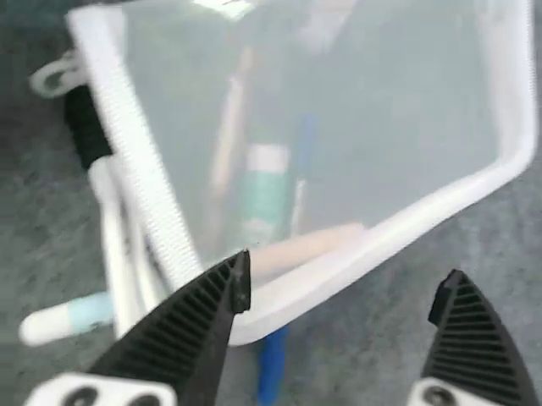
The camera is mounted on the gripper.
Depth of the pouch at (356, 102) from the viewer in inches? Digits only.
7.7
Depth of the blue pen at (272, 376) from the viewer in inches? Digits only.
7.6
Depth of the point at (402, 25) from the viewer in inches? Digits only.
7.9
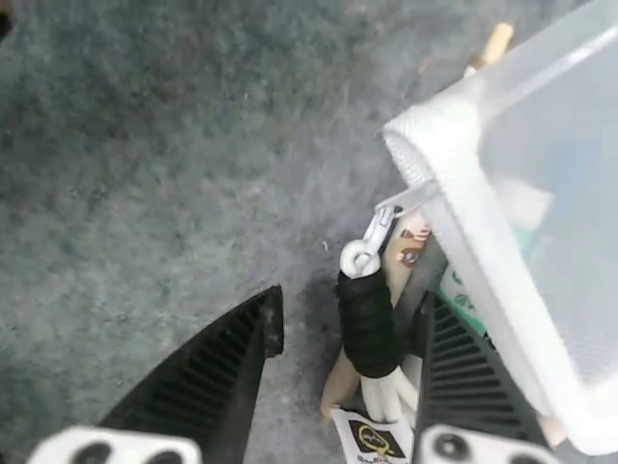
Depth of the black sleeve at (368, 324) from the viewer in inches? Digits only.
5.4
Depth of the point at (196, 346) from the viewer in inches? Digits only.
4.0
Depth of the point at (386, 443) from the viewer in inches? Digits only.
5.9
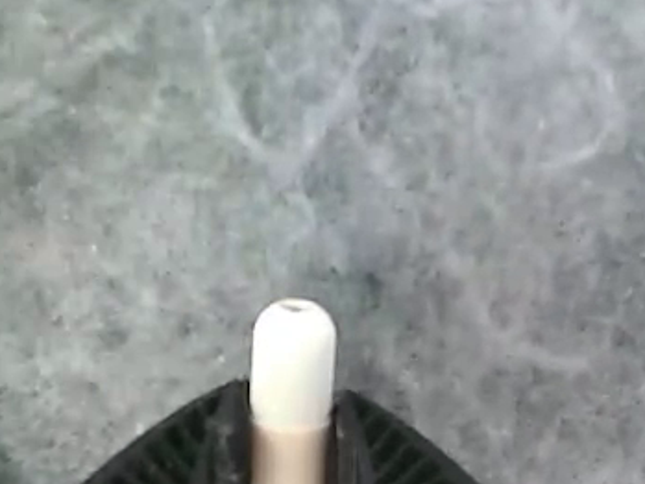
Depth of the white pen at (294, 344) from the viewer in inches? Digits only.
4.6
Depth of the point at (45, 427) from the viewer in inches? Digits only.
5.2
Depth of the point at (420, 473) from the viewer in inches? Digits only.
4.3
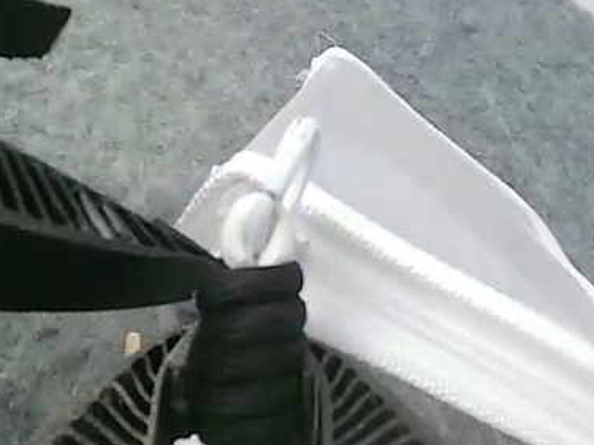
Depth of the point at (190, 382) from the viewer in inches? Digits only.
4.7
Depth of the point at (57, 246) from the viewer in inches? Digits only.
4.2
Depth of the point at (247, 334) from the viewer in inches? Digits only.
4.8
